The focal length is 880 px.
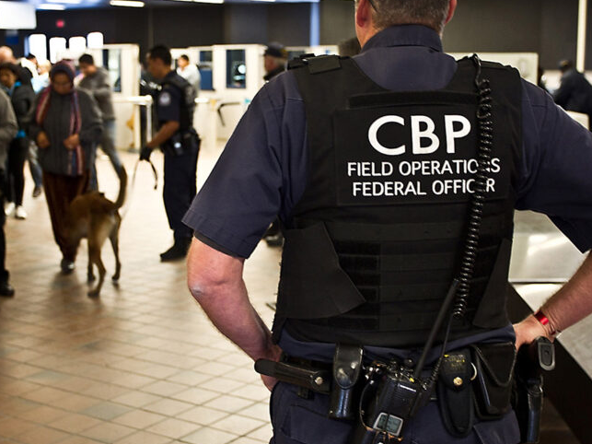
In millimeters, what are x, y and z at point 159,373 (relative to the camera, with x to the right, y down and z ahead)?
(-705, 784, 4593)

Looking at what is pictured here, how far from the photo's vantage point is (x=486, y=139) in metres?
1.50

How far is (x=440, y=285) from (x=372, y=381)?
202 millimetres

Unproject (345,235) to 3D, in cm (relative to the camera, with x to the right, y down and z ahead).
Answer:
(8, 2, 148)

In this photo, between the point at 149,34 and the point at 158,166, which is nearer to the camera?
the point at 158,166

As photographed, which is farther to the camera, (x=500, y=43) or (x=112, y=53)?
(x=500, y=43)

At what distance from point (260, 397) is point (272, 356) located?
2.63m

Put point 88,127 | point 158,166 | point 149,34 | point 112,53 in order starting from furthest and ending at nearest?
1. point 149,34
2. point 112,53
3. point 158,166
4. point 88,127

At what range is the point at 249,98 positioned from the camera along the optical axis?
18195 mm

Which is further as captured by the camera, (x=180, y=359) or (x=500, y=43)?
(x=500, y=43)

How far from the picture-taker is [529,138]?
5.13 feet

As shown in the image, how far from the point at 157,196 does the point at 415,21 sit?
9.77 meters

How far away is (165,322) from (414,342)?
13.7 feet

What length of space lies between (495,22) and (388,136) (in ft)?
75.3

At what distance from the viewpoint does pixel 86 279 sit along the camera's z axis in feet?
22.1

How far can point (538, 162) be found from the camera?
5.20ft

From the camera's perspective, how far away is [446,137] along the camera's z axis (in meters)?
1.49

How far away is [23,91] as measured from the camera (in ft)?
29.6

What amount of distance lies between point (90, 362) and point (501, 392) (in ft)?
11.7

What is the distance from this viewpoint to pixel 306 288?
1506 millimetres

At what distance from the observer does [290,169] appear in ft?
4.85

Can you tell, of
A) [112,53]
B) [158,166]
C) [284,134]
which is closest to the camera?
[284,134]

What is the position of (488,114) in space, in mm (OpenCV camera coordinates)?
(328, -183, 1501)
